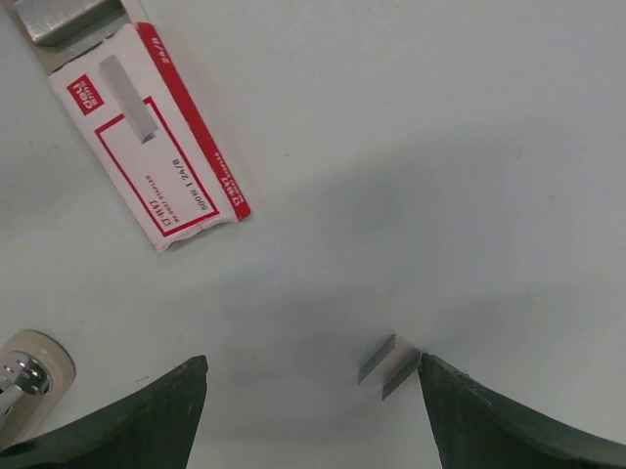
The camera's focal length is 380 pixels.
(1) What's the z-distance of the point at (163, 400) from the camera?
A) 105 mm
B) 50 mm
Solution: A) 105 mm
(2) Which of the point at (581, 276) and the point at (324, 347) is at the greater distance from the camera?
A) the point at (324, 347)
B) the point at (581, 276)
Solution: A) the point at (324, 347)
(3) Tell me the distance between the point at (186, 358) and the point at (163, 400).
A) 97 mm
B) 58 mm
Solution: A) 97 mm
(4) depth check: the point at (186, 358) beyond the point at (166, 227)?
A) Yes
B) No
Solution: A) Yes
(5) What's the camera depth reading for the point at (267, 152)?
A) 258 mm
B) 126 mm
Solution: B) 126 mm
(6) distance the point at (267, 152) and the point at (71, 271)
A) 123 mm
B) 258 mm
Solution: A) 123 mm
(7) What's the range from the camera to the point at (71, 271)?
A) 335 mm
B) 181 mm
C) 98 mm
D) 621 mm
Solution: B) 181 mm
